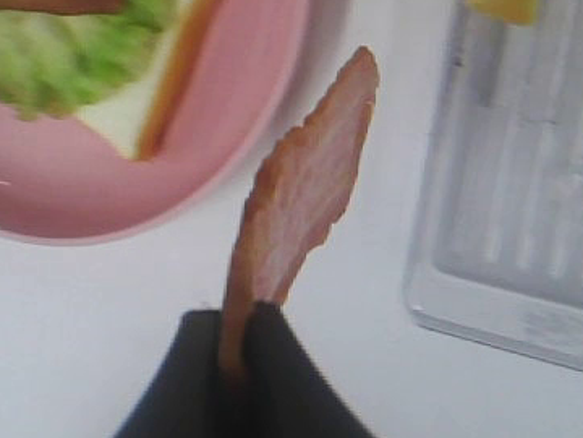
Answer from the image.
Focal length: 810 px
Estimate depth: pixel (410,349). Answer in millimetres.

Relative to the camera, pixel (410,349) sits at a depth of 315 mm.

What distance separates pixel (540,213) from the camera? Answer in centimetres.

The depth of pixel (540,213) is 29.6 cm.

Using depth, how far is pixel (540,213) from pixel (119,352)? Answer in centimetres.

The vector from pixel (540,213) to pixel (119,352) has a length of 17.5 cm.

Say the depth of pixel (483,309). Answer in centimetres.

The distance between the lens and pixel (483,309) is 30.7 cm.

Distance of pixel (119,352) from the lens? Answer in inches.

The camera sees pixel (119,352) at a depth of 13.3 in.

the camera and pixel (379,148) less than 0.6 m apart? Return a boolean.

true

